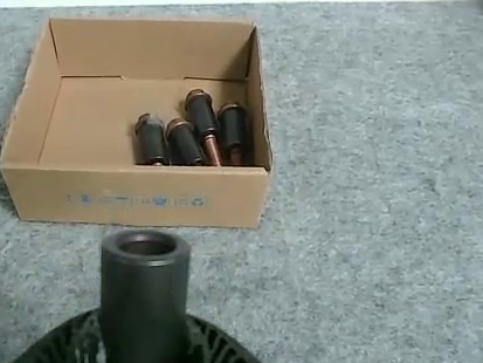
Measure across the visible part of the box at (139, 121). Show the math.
Physical size ≈ 15.7 cm
Edges: (9, 118), (268, 125)
Size in pixels = sqrt((268 - 9)^2 + (125 - 118)^2) = 259 px
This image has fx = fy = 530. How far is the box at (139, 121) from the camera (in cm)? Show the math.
Depth = focal length * physical size / size in pixels = 530 * 15.7 / 259 = 32.1 cm
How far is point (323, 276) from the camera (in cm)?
30.7
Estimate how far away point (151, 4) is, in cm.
48.9
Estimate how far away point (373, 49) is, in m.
0.441
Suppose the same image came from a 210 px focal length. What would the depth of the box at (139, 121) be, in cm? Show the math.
Depth = focal length * physical size / size in pixels = 210 * 15.7 / 259 = 12.7 cm
